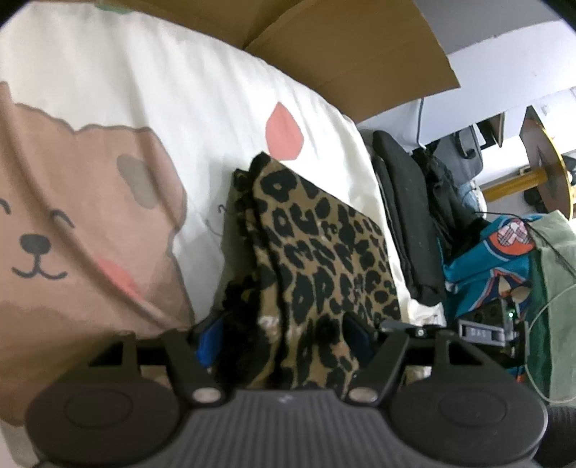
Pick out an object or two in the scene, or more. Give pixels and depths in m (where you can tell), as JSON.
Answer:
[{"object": "teal garment", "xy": [490, 266], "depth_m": 0.436}, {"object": "white bed cover", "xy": [201, 89], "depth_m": 0.165}, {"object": "leopard-print garment", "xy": [323, 252]}]

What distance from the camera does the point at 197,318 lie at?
0.13 m

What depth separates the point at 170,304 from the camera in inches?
4.67

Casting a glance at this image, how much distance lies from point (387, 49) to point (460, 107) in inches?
9.66

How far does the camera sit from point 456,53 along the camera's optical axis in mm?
245

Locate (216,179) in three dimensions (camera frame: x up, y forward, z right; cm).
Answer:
(4.6, 15.9, -4.5)

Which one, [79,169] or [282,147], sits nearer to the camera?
[79,169]

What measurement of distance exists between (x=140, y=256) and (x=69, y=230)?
0.04 meters

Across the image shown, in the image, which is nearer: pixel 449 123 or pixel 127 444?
pixel 127 444

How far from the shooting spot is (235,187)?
0.551ft

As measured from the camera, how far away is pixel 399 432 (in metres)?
0.04

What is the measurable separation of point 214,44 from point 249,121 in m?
0.10

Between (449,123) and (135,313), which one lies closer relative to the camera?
(135,313)

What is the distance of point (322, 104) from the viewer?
29.0 cm

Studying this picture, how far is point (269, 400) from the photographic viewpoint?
0.184 ft

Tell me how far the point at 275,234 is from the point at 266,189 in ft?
0.10

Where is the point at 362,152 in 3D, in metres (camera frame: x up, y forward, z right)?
(0.125, 0.310, 0.095)

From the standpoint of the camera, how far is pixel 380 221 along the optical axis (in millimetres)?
287
